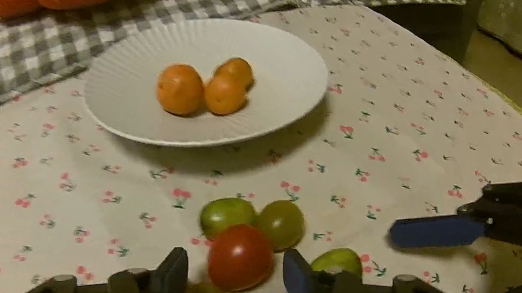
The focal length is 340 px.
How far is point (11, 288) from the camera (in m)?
0.18
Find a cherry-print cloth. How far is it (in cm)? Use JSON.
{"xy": [31, 193], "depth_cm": 23.0}
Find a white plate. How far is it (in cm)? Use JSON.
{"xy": [289, 71], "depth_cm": 29.9}
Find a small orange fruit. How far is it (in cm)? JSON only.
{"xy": [179, 87], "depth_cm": 26.1}
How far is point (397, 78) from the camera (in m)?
0.34
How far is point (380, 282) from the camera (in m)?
0.18
